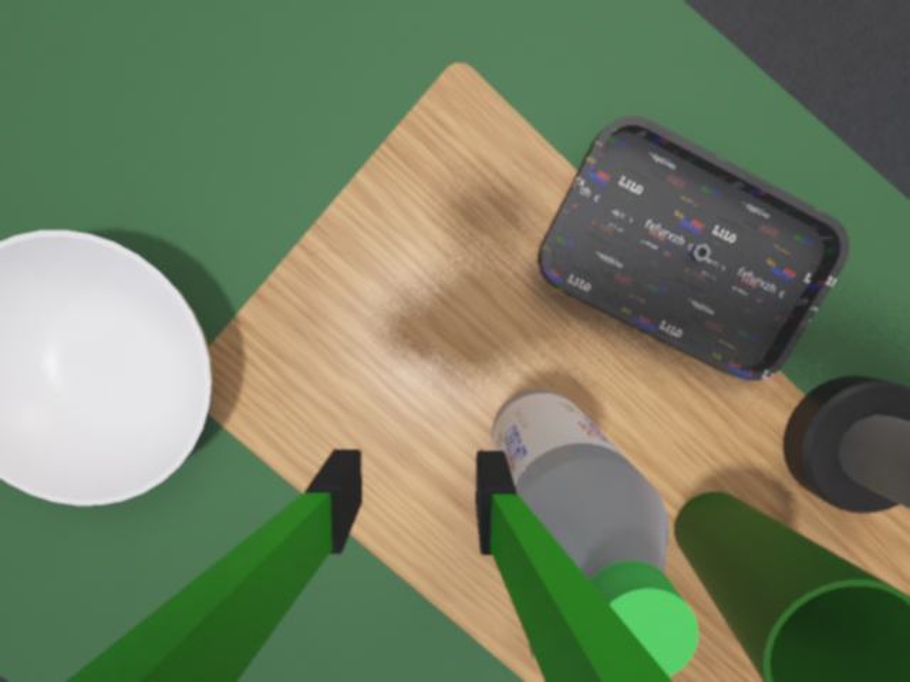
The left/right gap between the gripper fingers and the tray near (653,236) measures 6 inches to the right.
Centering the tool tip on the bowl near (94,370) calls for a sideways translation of 9 inches to the left.
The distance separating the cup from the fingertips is 8 inches.
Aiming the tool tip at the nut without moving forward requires 7 inches to the right and 3 inches up.
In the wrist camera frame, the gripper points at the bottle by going down.
